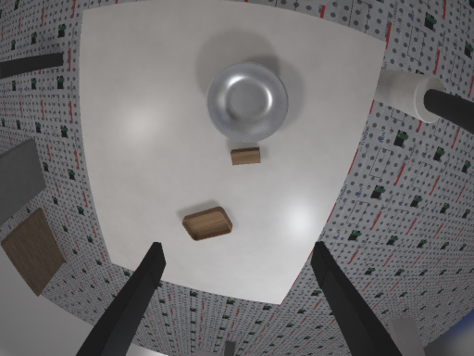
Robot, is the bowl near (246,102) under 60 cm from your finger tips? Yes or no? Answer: Yes
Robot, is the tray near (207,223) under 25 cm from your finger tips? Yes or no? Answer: No
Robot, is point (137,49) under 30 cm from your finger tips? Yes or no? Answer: No
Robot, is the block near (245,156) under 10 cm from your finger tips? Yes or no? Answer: No
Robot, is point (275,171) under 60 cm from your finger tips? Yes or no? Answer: Yes
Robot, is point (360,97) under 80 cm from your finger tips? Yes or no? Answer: Yes
